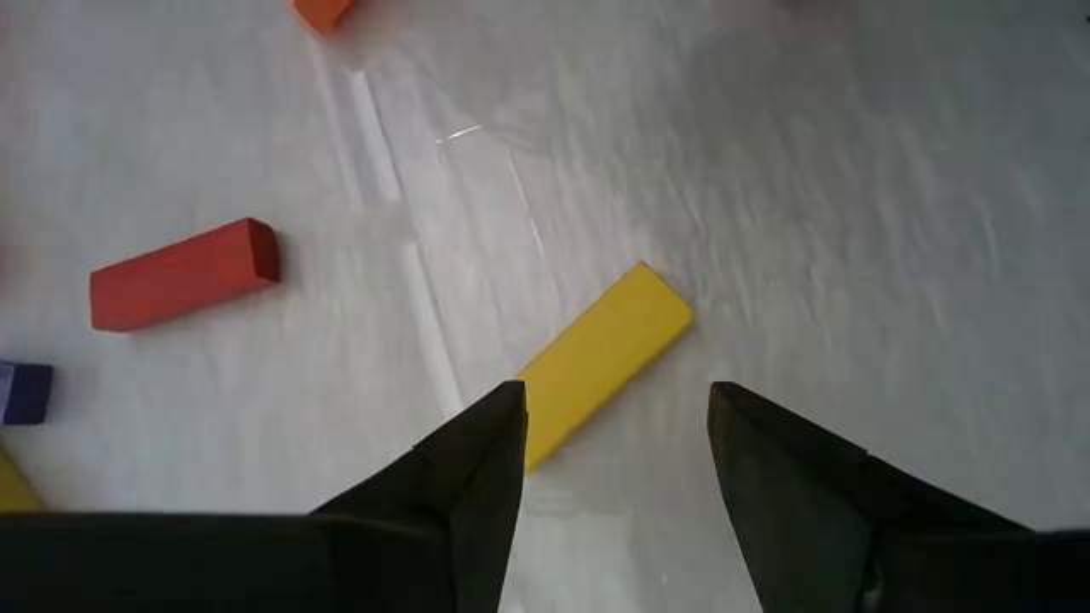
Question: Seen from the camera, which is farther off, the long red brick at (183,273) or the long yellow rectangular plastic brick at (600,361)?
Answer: The farther one is the long red brick.

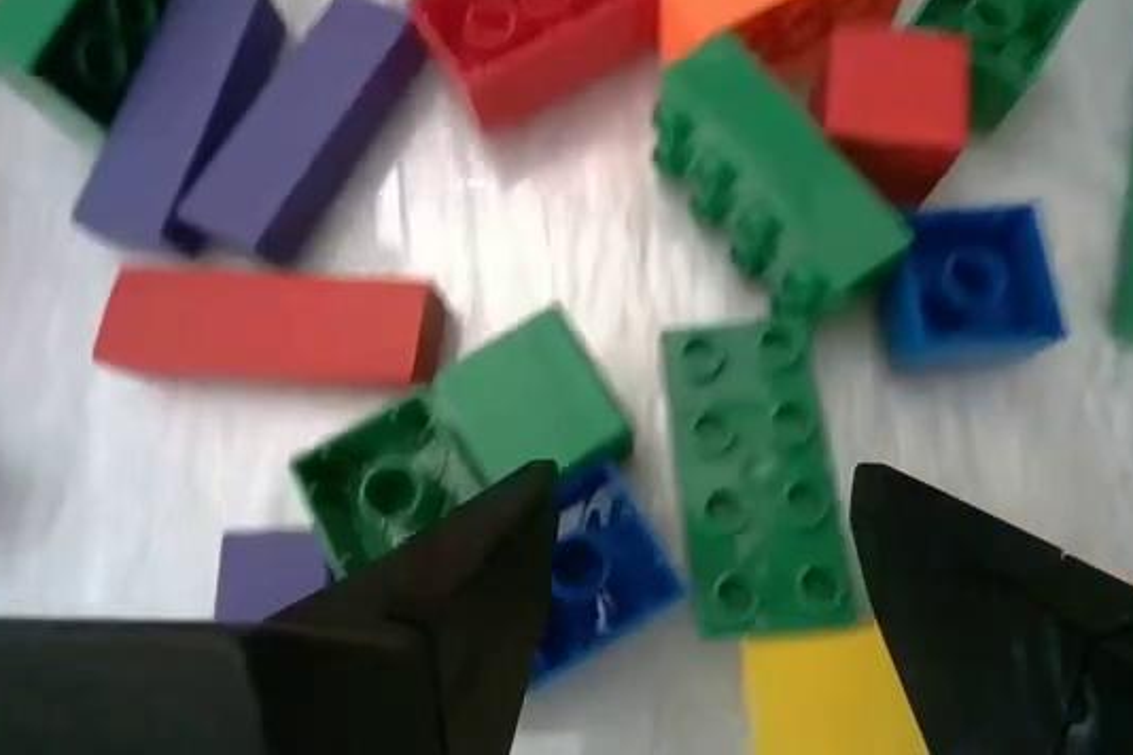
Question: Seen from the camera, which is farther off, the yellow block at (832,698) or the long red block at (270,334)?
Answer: The farther one is the long red block.

